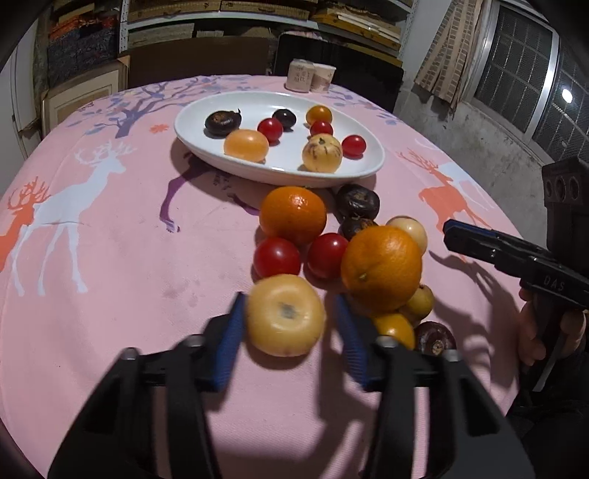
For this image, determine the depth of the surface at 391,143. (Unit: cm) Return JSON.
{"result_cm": 36.3}
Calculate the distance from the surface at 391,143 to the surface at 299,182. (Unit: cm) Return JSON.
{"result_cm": 29.1}
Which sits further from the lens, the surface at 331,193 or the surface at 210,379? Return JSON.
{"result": "surface at 331,193"}
